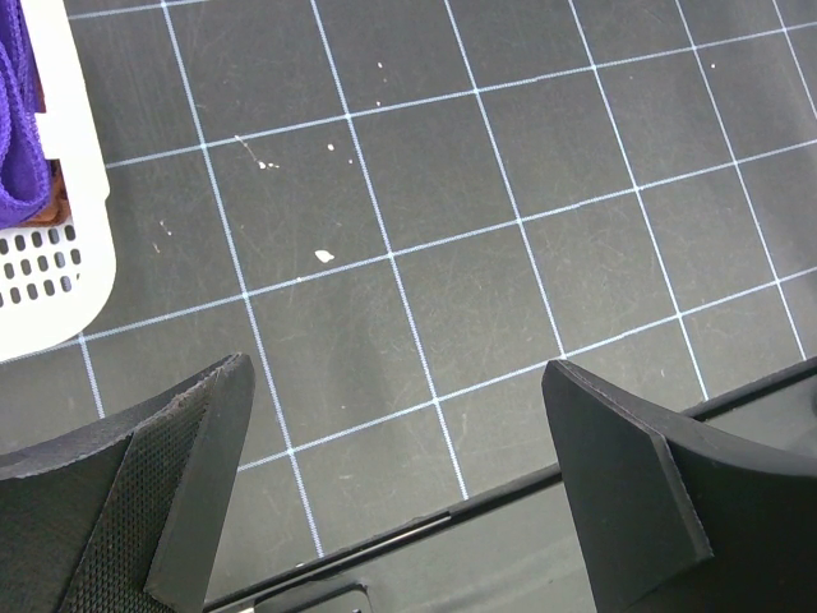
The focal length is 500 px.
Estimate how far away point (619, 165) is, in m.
0.406
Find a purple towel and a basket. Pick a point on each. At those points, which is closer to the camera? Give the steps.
Purple towel: at (23, 166), depth ~ 25.0 cm
Basket: at (58, 268), depth ~ 30.9 cm
Depths: 25.0 < 30.9
Closer to the camera: purple towel
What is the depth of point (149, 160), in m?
0.335
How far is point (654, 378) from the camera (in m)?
0.388
